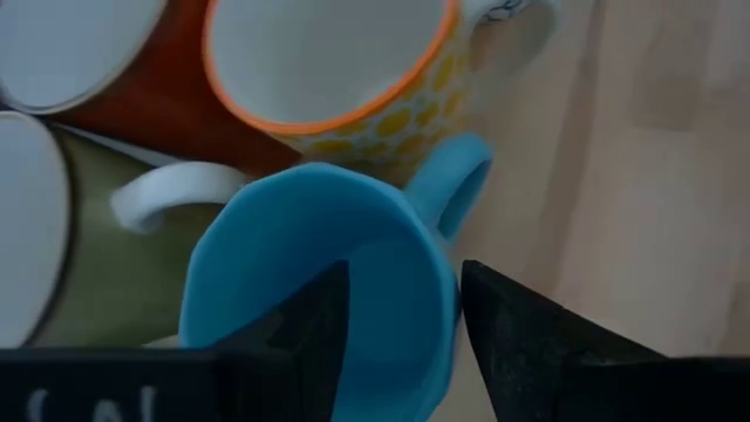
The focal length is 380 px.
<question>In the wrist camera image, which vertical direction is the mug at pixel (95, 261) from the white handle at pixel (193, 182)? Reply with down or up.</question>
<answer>down</answer>
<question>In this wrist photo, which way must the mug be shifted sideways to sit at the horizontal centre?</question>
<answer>right</answer>
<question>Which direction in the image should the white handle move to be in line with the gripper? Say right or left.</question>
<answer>right</answer>
